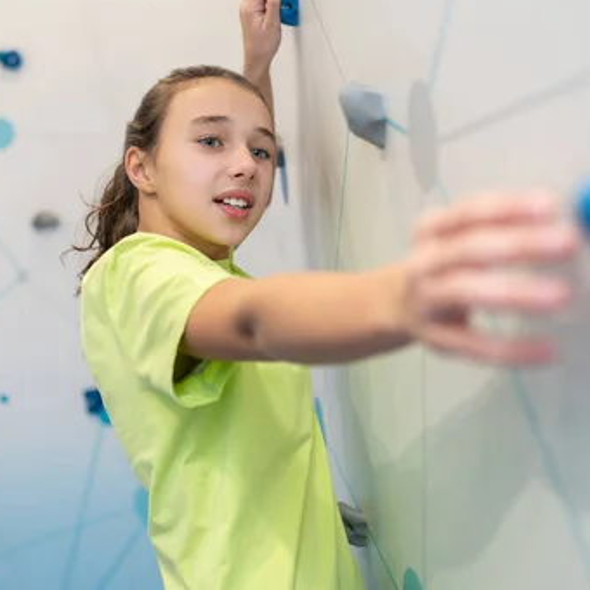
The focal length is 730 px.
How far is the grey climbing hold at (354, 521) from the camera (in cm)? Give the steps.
Edge pixels: (345, 502), (360, 547)
Actual span ≈ 5.9 cm
Span in the image = √((360 - 345)² + (547 - 502)²) = 47 px
Depth = focal length × actual span / span in the image = 730 × 5.9 / 47 = 91.6 cm
